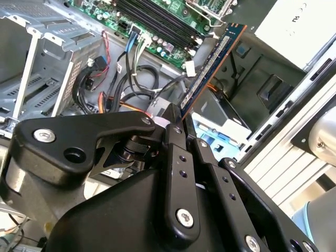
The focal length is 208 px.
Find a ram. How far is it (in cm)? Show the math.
Pixel: (213, 68)
Edges: (181, 113), (238, 24)
Apparent span = sqrt((238 - 181)^2 + (113 - 24)^2) = 106 px
Actual span: about 6.9 cm
Depth = focal length * actual span / apparent span = 208 * 6.9 / 106 = 13.5 cm
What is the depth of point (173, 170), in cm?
8.1
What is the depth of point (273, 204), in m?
0.096
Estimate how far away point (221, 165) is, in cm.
11.4
